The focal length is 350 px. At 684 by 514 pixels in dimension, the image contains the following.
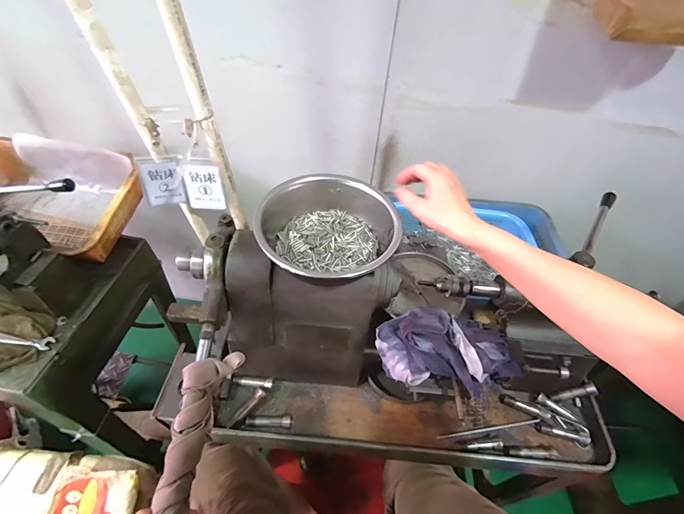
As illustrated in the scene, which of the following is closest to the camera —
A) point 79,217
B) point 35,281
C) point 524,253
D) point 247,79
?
point 524,253

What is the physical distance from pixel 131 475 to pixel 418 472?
1.595 ft

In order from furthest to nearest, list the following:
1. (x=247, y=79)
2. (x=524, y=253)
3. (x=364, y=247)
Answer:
(x=247, y=79) > (x=364, y=247) > (x=524, y=253)

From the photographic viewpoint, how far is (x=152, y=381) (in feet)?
4.069

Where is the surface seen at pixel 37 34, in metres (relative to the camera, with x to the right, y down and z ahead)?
(-0.633, -0.463, 0.730)

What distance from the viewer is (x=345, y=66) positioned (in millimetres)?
724

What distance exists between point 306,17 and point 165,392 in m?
0.726

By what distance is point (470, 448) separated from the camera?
57.5 centimetres

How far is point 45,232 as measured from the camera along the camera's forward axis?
2.655 ft

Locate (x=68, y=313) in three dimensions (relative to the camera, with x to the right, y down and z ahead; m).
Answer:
(-0.540, 0.111, 0.692)

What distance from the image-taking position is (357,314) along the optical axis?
509mm

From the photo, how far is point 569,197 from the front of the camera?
90.5 cm

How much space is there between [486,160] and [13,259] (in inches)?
38.61

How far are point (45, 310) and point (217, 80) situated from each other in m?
0.586

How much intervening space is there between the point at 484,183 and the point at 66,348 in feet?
3.235

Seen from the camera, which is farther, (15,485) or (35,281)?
(35,281)

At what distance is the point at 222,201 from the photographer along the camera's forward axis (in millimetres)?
632

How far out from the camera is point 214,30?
695 mm

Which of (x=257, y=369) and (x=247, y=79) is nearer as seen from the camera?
(x=257, y=369)

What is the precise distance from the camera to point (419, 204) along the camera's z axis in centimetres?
42.5

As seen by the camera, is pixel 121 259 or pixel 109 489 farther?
pixel 121 259

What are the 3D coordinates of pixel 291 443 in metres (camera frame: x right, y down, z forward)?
(-0.082, 0.301, 0.569)

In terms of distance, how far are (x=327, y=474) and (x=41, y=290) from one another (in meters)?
0.716
